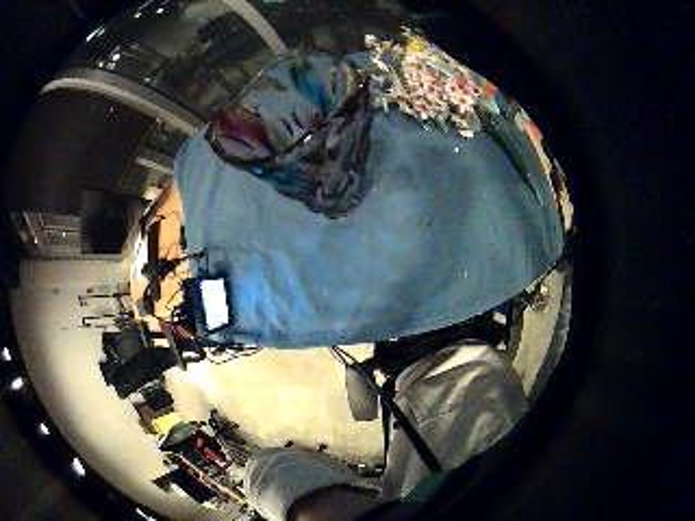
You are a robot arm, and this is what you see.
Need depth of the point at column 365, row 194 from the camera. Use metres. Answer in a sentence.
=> The depth at the point at column 365, row 194 is 0.268 m.
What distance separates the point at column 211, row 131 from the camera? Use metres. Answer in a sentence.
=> The point at column 211, row 131 has a depth from the camera of 0.096 m.
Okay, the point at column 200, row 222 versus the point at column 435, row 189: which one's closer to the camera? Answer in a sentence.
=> Measured from the camera, the closer of the point at column 200, row 222 and the point at column 435, row 189 is the point at column 435, row 189.
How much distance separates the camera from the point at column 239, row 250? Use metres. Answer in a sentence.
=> The camera sees the point at column 239, row 250 at a depth of 0.385 m.
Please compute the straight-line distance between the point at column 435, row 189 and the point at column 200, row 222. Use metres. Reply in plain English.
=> Straight-line distance, the point at column 435, row 189 to the point at column 200, row 222: 0.565 m.
